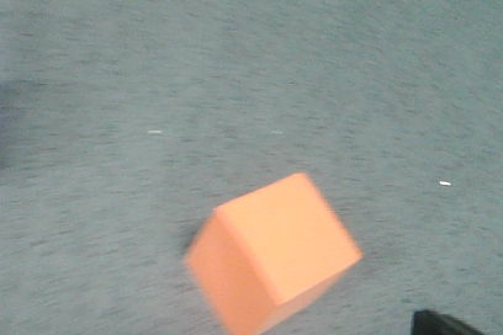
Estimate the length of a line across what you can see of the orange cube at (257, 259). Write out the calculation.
True size ≈ 8.4 cm
Endpoints: (204, 292), (334, 212)
Size in pixels = √((334 − 204)² + (292 − 212)²) = 153 px
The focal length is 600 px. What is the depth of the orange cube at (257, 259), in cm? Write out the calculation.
Distance = focal length × true size ÷ size in pixels = 600 × 8.4 ÷ 153 = 32.9 cm
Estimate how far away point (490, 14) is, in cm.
59.8
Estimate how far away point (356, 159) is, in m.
0.439
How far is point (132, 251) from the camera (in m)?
0.348
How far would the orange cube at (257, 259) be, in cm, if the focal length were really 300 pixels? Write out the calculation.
Distance = focal length × true size ÷ size in pixels = 300 × 8.4 ÷ 153 = 16.5 cm
